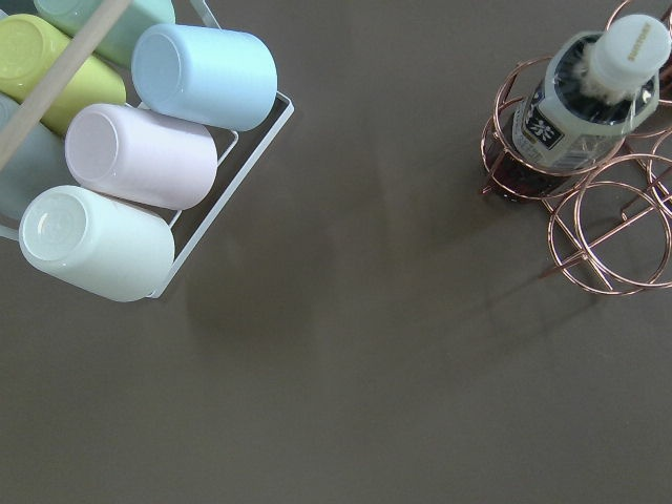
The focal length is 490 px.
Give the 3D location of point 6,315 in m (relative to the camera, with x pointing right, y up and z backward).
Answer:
(-0.326, -0.060, -0.481)

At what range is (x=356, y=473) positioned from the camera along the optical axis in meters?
0.413

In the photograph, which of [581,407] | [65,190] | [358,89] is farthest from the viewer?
[358,89]

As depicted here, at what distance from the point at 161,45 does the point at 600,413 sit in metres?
0.429

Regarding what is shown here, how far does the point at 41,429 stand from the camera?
0.456 metres

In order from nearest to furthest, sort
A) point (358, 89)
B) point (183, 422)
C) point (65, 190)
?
point (65, 190) < point (183, 422) < point (358, 89)

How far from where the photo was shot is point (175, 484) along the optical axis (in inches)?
16.99

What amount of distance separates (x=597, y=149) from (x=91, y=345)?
0.449m

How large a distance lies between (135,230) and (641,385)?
1.342ft

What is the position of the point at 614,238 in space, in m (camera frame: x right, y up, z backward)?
(0.238, 0.014, -0.417)

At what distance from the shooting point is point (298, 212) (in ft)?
1.505

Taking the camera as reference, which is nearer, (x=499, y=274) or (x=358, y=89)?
(x=499, y=274)

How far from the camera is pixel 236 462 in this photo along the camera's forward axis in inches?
16.84

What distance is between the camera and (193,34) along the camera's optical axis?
32.4cm

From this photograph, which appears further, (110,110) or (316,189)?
(316,189)

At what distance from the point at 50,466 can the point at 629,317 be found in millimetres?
529

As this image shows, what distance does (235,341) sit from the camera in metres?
0.446

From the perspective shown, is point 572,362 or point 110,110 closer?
point 110,110

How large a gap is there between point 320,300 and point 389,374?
0.088 m

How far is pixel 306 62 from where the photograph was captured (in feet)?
1.584

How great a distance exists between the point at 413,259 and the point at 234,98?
0.203 metres

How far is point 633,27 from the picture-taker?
0.732 feet

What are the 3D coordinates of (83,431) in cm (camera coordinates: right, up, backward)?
(-23.4, -16.3, -45.1)
